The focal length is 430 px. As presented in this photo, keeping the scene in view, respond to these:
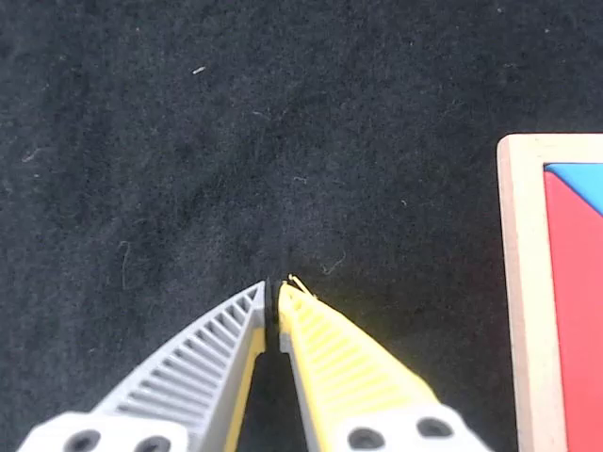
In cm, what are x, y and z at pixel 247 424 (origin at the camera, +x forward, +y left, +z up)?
(12.9, 1.3, -6.1)

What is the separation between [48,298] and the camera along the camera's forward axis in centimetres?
13.5

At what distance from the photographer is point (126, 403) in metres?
0.080

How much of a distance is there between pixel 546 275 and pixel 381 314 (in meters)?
0.051

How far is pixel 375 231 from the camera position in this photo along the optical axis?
13.7cm

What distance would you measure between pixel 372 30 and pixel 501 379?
0.393 ft

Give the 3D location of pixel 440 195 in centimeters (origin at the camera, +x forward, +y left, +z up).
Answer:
(13.9, -4.8, 0.8)

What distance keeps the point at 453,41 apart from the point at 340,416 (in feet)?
0.415

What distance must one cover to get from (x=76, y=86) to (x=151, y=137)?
31 mm

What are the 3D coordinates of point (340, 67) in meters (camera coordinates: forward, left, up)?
(0.145, -0.017, 0.052)

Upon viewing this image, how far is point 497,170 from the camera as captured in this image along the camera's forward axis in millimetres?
140

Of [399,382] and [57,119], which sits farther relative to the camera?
[57,119]

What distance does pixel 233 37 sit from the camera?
14.6 cm

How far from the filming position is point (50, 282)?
135mm

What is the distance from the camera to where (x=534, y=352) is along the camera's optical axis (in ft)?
0.418

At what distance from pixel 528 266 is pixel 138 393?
4.47 inches

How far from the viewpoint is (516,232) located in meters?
0.132

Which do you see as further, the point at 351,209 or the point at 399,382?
the point at 351,209

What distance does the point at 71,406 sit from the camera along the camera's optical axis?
131mm

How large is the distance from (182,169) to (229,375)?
0.074 meters
